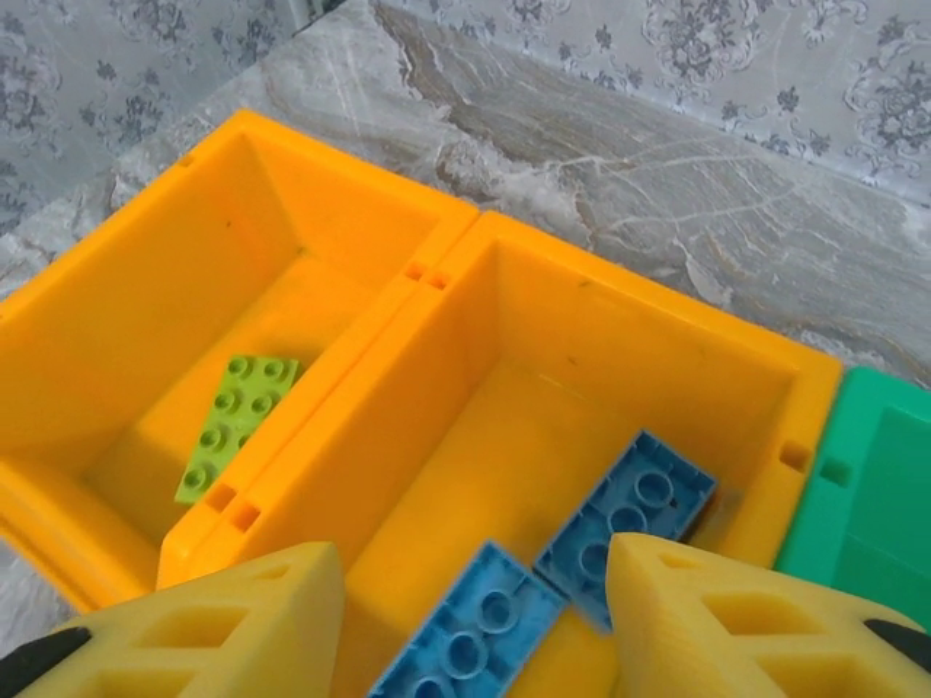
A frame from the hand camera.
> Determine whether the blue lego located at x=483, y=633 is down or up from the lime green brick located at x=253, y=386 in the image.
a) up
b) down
b
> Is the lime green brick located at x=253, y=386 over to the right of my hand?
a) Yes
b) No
b
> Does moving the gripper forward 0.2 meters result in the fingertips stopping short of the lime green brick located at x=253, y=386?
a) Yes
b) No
b
